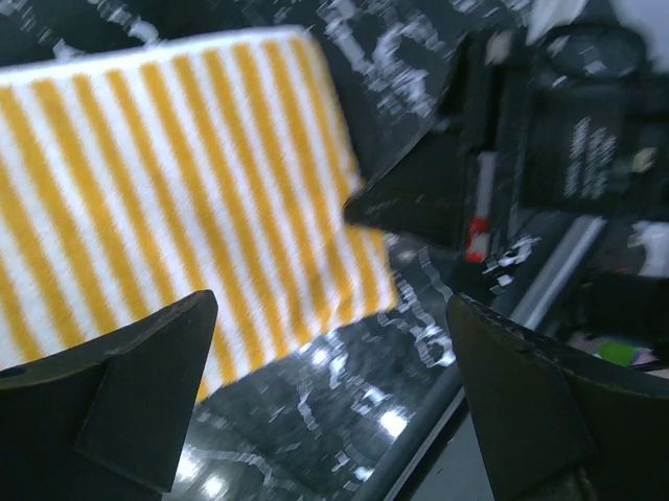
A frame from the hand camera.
In this image, the depth of the striped towel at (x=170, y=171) is roughly 213mm.
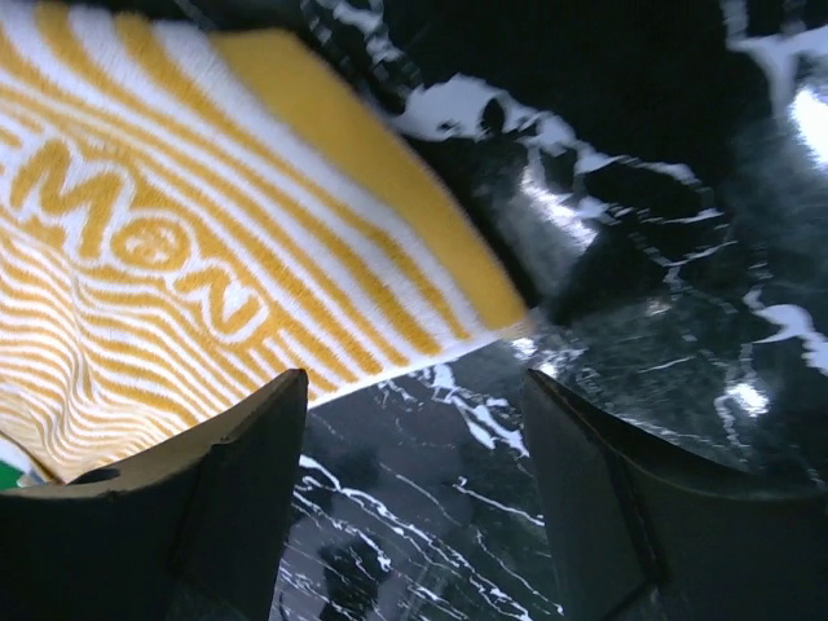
In this image, the depth of the striped towel at (x=216, y=227) is roughly 179mm.
